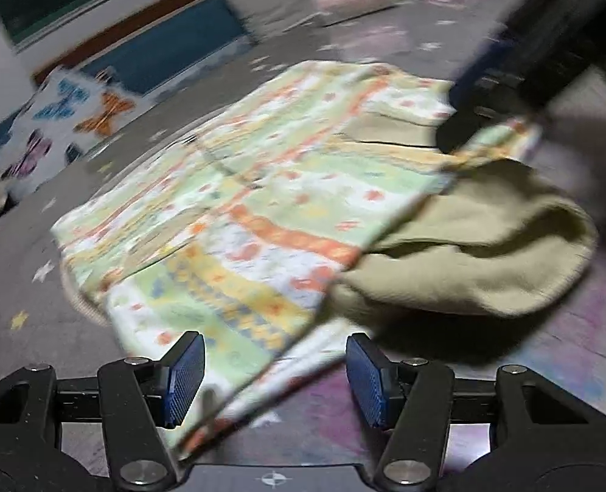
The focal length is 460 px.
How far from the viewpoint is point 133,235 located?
326mm

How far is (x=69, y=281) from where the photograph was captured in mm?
314

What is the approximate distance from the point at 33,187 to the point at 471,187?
1.482 m

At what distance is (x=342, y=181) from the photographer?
0.249m

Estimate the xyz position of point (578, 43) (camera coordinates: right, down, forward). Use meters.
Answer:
(0.106, -0.075, 0.135)

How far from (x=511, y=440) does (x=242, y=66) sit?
0.634 m

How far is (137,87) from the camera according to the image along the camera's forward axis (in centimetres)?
177.8

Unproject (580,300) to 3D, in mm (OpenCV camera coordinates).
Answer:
(111, 22, 154)

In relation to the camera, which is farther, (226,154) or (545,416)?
(226,154)

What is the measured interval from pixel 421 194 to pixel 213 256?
11.7cm

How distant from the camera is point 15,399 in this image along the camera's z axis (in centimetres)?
8.0

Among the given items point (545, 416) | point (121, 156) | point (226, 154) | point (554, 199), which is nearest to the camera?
point (545, 416)

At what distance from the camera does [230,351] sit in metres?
0.187

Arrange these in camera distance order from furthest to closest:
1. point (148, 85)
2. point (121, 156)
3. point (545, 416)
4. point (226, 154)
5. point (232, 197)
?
point (148, 85)
point (121, 156)
point (226, 154)
point (232, 197)
point (545, 416)

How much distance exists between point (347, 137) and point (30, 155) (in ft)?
4.743

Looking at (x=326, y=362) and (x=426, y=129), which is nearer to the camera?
(x=326, y=362)

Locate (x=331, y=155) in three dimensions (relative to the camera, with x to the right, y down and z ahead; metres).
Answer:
(0.018, -0.056, 0.279)

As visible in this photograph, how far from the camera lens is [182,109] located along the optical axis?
1.812 feet

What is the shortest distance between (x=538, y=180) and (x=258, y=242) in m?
0.143

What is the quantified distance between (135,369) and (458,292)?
106 mm

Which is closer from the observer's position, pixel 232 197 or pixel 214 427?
pixel 214 427

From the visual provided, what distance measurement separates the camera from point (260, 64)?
22.99 inches

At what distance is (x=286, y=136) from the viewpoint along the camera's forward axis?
36.7 centimetres
